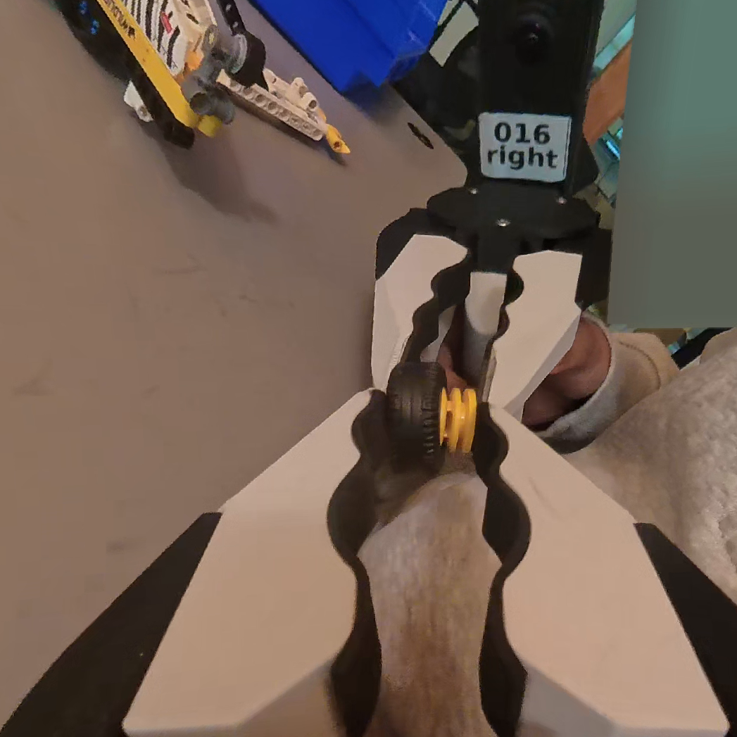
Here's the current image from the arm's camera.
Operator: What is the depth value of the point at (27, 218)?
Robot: 19 centimeters
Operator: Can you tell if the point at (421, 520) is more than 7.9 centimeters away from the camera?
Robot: Yes
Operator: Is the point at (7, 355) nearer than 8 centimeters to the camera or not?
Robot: No
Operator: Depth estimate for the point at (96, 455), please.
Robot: 14 centimeters
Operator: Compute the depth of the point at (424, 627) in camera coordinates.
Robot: 15 centimeters
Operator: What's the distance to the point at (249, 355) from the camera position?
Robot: 21 centimeters
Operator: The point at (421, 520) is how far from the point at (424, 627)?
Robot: 4 centimeters
